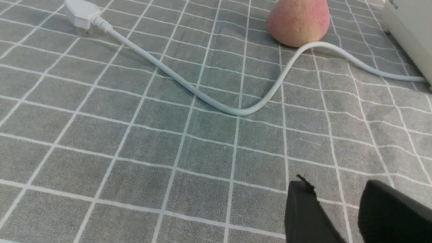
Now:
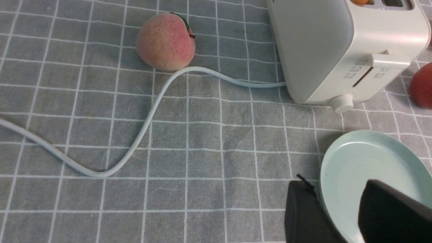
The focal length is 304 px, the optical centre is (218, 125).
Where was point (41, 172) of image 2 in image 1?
[171, 98]
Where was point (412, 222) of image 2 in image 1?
on the gripper
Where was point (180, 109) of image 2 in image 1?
[311, 78]
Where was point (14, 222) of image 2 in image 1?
[137, 135]
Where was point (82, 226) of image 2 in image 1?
[215, 155]
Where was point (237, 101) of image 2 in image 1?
[371, 84]
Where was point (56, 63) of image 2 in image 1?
[188, 28]
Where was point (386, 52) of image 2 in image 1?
out of view
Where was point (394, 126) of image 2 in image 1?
out of view
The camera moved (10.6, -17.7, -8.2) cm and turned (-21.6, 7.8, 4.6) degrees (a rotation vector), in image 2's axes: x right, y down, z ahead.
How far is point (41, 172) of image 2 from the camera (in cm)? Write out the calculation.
Same point in image 1: (171, 98)
Lens distortion: small
With the camera's turn undone = (171, 98) rotated by (21.6, -7.8, -4.6) degrees = (111, -24)
Disparity in y = -24 − 172 = -196 px
Pixels from centre = -24 − 125 = -149 px
Depth = (focal length × move down − pixels from centre × move ahead) / disparity = (304 × (-17.7) − (-149) × (-8.2)) / (-196) = (-5380.8 − 1221.8) / (-196) = -6602.6 / (-196) = 33.7 cm
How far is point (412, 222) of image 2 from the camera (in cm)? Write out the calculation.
Same point in image 1: it moves with the camera, so can't triangulate
Estimated depth ≈ 8.8 cm
